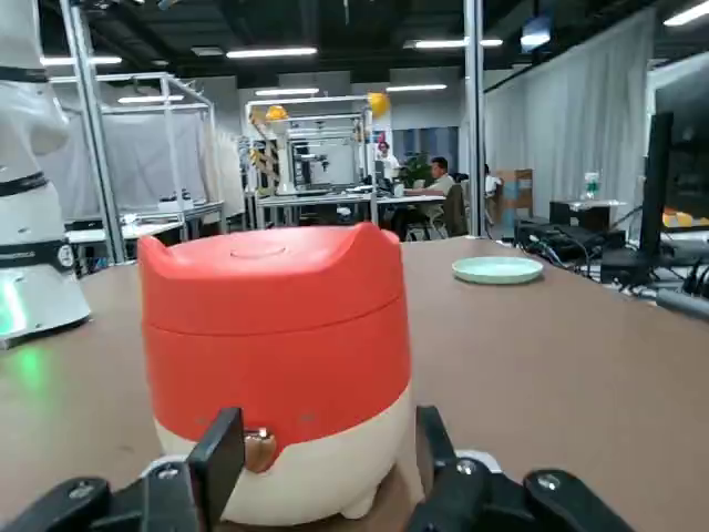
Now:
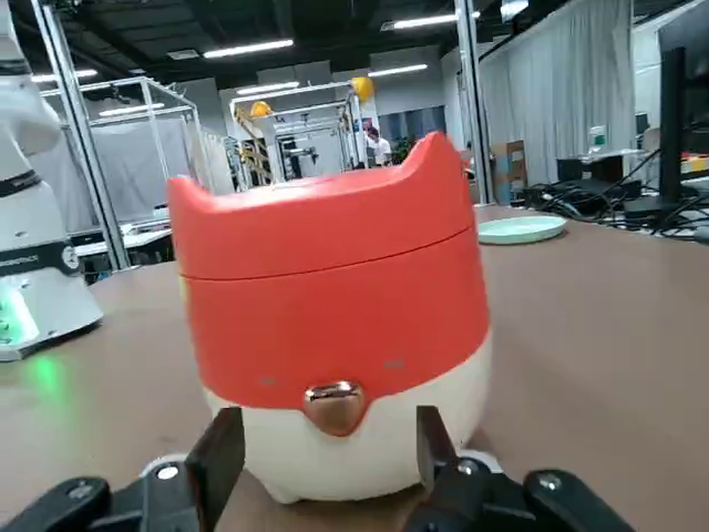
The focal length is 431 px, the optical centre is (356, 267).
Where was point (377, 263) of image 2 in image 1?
[300, 333]
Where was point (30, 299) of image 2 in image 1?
[23, 293]
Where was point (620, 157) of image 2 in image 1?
[607, 208]
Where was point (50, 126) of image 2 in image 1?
[60, 131]
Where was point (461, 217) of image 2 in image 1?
[387, 294]
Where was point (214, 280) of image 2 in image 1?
[167, 331]
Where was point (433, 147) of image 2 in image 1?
[362, 236]
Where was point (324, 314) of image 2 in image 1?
[252, 370]
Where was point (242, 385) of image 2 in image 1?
[183, 420]
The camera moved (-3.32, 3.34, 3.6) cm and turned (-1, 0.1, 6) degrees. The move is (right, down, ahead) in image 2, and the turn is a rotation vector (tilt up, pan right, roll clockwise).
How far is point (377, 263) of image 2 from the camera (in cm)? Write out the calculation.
In image 1: (300, 333)
Lens distortion: small
With the camera's turn undone = (300, 333) rotated by (1, -0.1, -6) degrees = (306, 331)
Shift in x = 306 - 377 = -71 px
Pixels from centre = 306 - 356 = -50 px
Depth = (focal length × move right - pixels from centre × move ahead) / shift = (431 × (-3.32) - (-50) × 3.6) / (-71) = (-1430.92 - (-180)) / (-71) = -1250.92 / (-71) = 17.6 cm
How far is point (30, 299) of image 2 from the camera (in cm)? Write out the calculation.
In image 1: (23, 293)
Lens distortion: small
With the camera's turn undone = (23, 293) rotated by (1, -0.1, -6) degrees = (26, 320)
Shift in y = 320 - 299 = 21 px
Pixels from centre = 320 - 267 = 53 px
Depth = (focal length × move down - pixels from centre × move ahead) / shift = (431 × 3.34 - 53 × 3.6) / 21 = (1439.54 - 190.8) / 21 = 1248.74 / 21 = 59.5 cm
